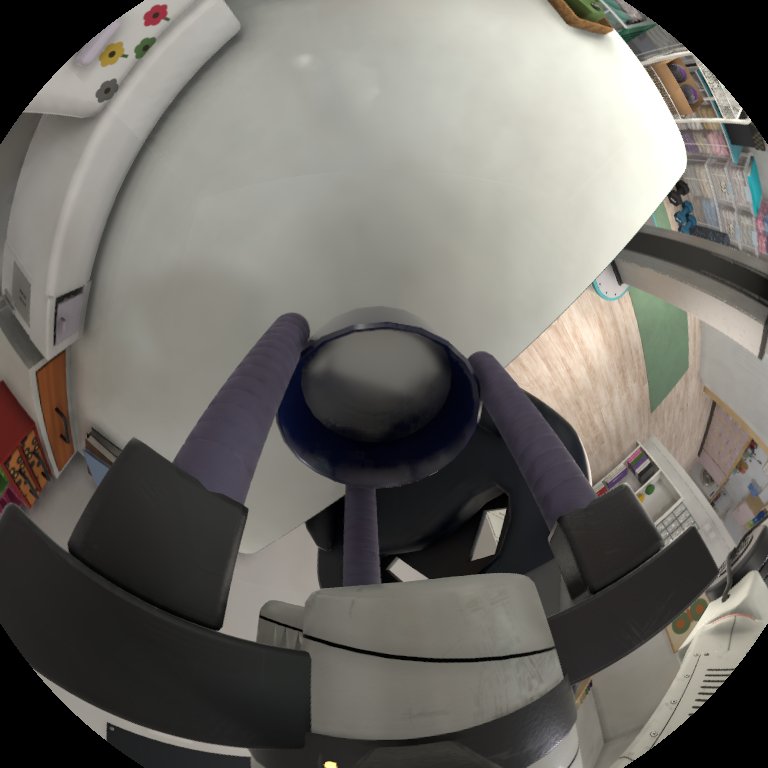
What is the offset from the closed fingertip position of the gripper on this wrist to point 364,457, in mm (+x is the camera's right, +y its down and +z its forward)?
(-9, 40, 12)

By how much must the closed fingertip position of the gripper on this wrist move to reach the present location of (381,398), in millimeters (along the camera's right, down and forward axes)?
(1, 6, 14)

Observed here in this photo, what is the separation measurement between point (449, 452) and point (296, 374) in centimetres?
8.5

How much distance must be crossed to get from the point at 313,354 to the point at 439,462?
0.278 ft

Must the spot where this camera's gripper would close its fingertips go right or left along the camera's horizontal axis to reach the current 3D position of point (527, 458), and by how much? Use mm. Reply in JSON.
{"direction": "right", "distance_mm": 47}

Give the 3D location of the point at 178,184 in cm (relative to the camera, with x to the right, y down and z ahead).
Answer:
(-18.5, -17.9, 14.8)

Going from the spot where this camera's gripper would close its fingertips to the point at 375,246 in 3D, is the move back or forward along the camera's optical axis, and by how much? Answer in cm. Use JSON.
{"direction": "forward", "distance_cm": 6.4}

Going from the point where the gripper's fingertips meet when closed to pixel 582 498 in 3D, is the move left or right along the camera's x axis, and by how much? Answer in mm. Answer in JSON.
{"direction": "right", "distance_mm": 54}

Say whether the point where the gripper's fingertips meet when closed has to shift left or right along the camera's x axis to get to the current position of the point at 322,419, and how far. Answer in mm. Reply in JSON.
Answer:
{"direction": "left", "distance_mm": 33}

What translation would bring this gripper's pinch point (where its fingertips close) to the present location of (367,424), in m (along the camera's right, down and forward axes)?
(-0.007, 0.022, 0.022)

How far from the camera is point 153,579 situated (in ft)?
0.07

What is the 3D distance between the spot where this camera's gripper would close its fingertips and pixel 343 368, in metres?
0.02

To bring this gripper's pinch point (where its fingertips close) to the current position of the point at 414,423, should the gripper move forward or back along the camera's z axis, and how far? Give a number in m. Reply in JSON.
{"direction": "forward", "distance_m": 0.020}

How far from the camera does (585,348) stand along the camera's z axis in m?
1.14

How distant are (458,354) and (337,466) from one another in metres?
0.09

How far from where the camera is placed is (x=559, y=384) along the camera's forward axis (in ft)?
4.07

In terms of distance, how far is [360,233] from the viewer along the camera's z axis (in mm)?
198

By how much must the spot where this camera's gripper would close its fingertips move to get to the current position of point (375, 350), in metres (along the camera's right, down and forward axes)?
(-0.002, -0.019, -0.002)

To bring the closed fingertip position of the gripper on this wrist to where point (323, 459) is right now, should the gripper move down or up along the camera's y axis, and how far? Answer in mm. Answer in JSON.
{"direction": "down", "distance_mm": 38}

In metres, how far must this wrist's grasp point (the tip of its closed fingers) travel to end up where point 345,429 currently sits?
0.04
